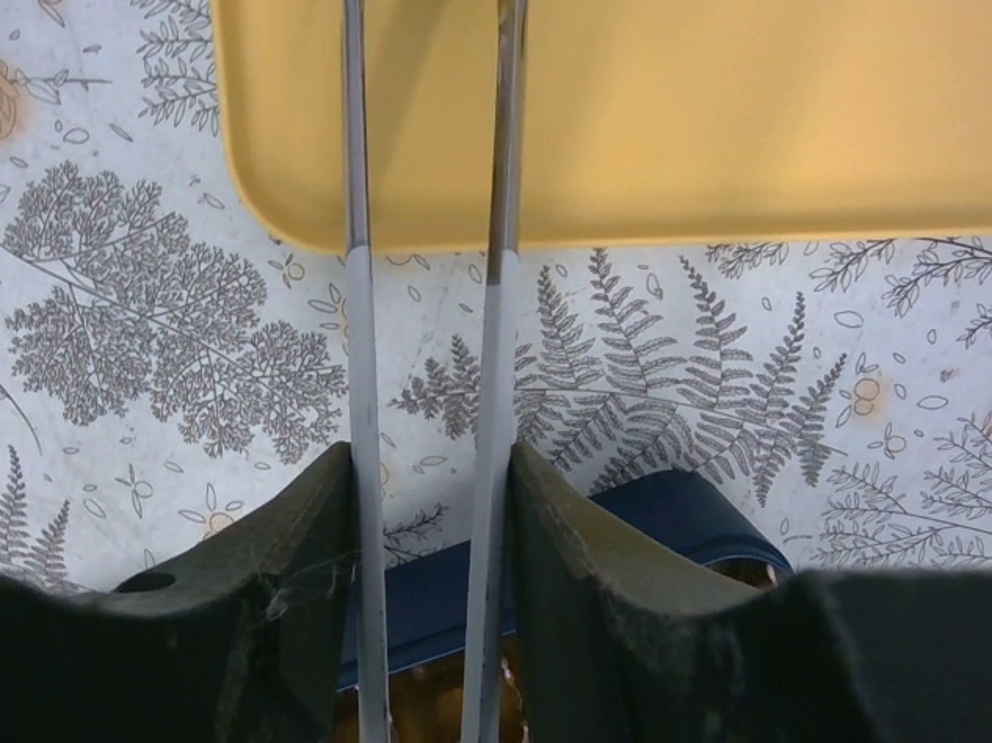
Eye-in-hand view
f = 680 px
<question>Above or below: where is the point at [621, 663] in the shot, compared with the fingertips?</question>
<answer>Below.</answer>
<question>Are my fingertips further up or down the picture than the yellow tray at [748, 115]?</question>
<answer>Down.</answer>
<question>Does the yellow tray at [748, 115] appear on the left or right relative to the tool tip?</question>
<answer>Right.</answer>
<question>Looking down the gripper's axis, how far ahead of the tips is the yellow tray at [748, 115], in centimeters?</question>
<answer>12.2 centimeters.</answer>
